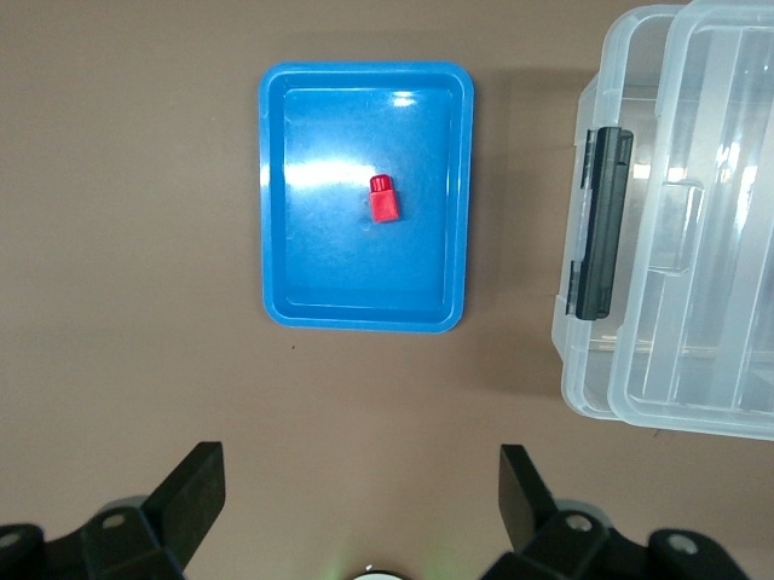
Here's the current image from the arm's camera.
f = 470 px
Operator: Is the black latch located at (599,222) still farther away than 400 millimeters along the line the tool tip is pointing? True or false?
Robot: false
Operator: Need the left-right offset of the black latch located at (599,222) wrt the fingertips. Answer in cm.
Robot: right: 20.3
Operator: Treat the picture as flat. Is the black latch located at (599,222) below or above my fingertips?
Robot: above
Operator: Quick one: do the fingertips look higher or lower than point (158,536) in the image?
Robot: higher
